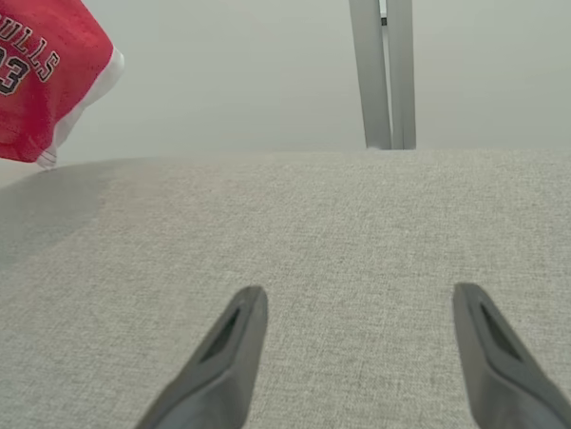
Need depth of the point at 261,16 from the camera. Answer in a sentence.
From the viewpoint of this photo, the point at 261,16 is 66.5 cm away.
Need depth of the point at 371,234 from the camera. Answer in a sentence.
From the viewpoint of this photo, the point at 371,234 is 25.7 cm away.
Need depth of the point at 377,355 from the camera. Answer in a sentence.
From the viewpoint of this photo, the point at 377,355 is 18.4 cm away.
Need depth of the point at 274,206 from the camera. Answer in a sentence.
From the viewpoint of this photo, the point at 274,206 is 31.0 cm away.
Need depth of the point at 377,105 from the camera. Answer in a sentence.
From the viewpoint of this photo, the point at 377,105 is 66.8 cm away.
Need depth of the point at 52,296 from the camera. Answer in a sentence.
From the viewpoint of this photo, the point at 52,296 is 26.7 cm away.
